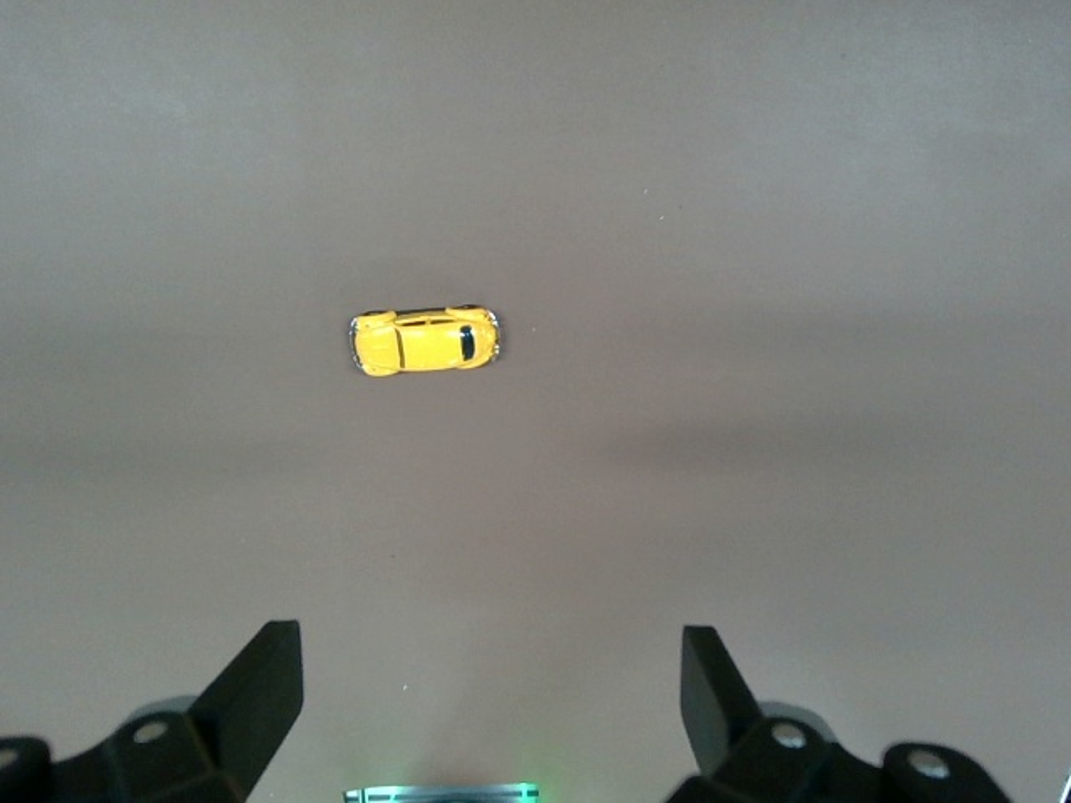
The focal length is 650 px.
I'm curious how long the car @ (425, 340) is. Approx. 10.9 cm
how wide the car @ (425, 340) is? Approx. 4.5 cm
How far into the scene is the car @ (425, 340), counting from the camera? Approx. 46.6 cm
